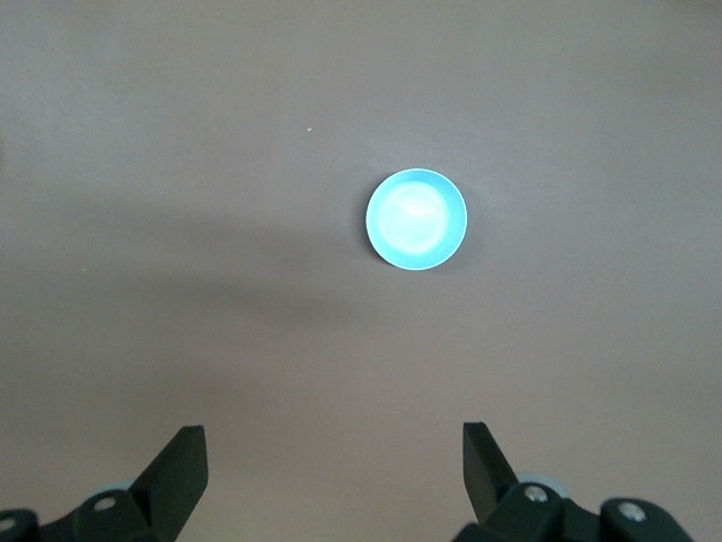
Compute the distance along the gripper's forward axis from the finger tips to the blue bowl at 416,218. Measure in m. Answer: 0.400
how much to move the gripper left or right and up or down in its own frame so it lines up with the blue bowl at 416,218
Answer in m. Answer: right by 0.082, up by 0.082
